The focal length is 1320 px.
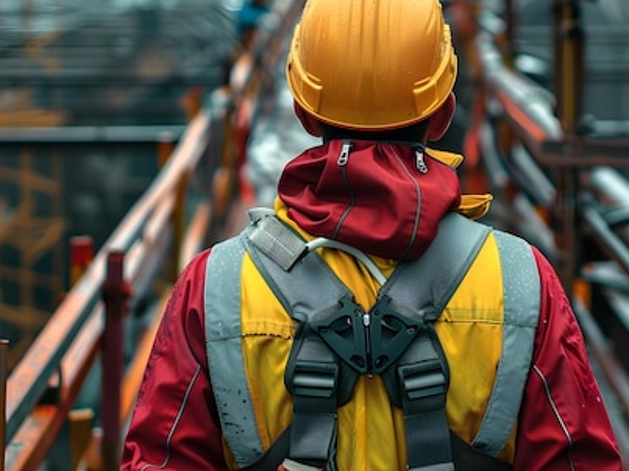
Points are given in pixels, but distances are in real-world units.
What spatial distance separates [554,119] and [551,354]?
4.62 m

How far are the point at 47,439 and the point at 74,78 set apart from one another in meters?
12.8

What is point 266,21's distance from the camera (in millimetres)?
14141

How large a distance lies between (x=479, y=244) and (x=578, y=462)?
1.33 ft

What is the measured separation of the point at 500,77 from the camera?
323 inches

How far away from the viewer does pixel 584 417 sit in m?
2.23

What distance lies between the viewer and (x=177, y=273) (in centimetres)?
675

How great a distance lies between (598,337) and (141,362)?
1941 mm

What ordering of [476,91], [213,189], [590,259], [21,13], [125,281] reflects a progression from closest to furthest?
[125,281], [590,259], [213,189], [476,91], [21,13]

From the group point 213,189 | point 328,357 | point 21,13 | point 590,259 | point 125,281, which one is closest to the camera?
point 328,357

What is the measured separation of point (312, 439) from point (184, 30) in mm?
19946

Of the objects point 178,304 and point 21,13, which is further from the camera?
point 21,13

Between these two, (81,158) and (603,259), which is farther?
(81,158)

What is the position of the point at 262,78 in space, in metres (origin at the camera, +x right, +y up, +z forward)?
(-0.50, 1.51, 12.77)

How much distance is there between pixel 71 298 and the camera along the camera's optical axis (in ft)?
14.2

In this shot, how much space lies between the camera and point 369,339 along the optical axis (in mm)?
2185

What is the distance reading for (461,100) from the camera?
13.2 metres

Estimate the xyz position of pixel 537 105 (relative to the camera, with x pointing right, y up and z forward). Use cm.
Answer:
(120, 70, 707)

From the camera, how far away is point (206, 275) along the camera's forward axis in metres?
2.26

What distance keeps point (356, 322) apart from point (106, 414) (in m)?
2.66

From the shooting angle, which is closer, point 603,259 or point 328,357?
point 328,357

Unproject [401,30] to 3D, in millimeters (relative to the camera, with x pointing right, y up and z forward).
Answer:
(151, 354, 2281)

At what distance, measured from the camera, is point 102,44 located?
2100 centimetres
